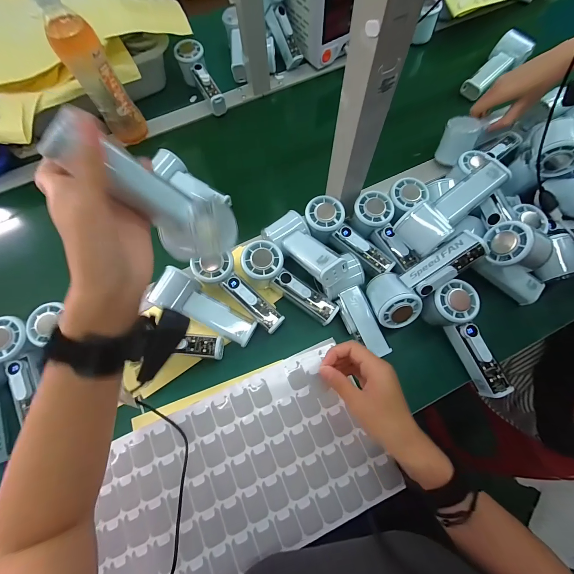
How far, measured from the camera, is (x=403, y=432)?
0.874 ft

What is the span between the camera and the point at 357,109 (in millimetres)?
287

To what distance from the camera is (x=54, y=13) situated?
37.2cm

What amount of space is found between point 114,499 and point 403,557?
320 mm

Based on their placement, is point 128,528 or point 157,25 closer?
point 128,528

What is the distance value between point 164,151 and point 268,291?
298 mm

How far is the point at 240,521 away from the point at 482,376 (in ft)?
1.133

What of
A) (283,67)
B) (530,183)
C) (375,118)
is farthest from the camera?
(283,67)

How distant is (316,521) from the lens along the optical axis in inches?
12.77

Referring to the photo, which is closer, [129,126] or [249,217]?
[129,126]

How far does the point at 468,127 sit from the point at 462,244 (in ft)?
0.787

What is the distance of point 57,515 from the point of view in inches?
8.83

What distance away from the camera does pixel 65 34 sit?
0.390 meters

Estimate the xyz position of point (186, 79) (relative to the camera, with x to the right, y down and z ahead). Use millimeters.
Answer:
(-212, -436, 585)

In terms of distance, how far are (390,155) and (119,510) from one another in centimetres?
93.4

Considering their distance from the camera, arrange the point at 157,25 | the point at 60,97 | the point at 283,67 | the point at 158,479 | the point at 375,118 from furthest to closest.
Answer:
the point at 283,67 → the point at 157,25 → the point at 60,97 → the point at 158,479 → the point at 375,118

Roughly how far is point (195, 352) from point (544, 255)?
0.469 meters

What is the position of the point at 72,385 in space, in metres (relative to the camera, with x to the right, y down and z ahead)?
(-0.176, 0.081, 0.228)

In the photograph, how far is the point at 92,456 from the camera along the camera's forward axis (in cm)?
24.8

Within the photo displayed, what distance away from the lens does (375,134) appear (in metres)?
0.326

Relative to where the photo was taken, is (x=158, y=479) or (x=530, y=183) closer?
(x=158, y=479)

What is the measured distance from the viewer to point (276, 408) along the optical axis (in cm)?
36.6

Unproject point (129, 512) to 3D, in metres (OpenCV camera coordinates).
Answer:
(-0.184, 0.265, 0.326)
